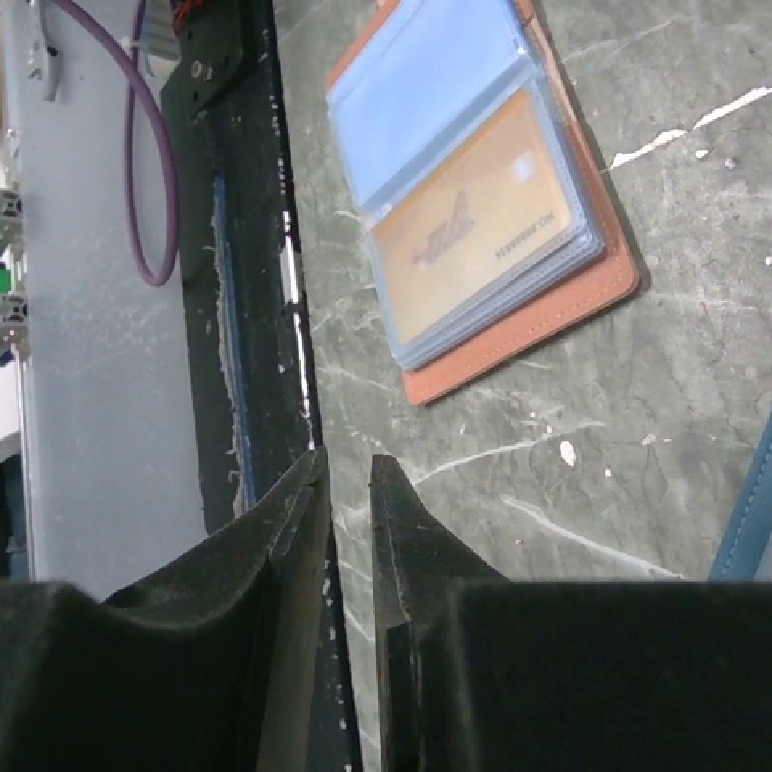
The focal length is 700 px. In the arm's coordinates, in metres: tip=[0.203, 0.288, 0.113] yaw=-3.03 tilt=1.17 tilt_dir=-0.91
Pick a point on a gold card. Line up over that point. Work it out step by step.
Gold card: pixel (486, 213)
Going straight down, the gripper lands at: (613, 450)
Gap right in the image ~ -0.037 m
Gap up in the image ~ 0.079 m
Image right, in the arm's axes = (cos(yaw), sin(yaw)) = (cos(-3.03), sin(-3.03)) = (-0.994, -0.111)
Image up, in the arm's axes = (-sin(yaw), cos(yaw)) = (0.111, -0.994)
Move = gap right * image right + gap up * image up = -0.037 * (-0.994, -0.111) + 0.079 * (0.111, -0.994) = (0.046, -0.074) m
Target = tip + move = (0.203, 0.288) + (0.046, -0.074) = (0.249, 0.214) m
Length of the move = sqrt(0.046**2 + (-0.074)**2) = 0.087 m
Lined up before moving (within 0.02 m)? 0.087 >= 0.02, so no
